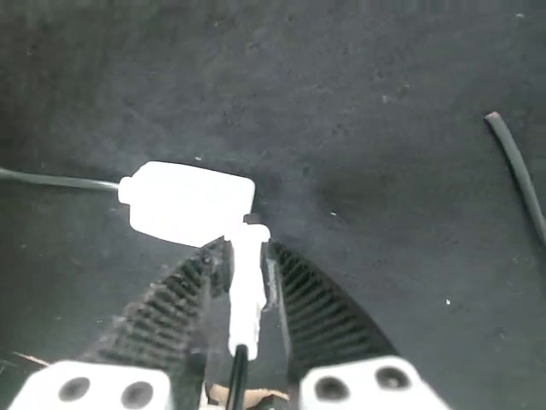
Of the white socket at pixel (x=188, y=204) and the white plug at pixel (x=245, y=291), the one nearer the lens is the white plug.
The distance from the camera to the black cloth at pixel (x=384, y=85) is 6 in.
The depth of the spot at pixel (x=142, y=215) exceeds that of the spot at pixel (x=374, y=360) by 3 in.
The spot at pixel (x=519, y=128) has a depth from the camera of 6 in.
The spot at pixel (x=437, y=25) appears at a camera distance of 6 in.
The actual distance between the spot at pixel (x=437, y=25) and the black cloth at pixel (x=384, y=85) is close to 1 in.
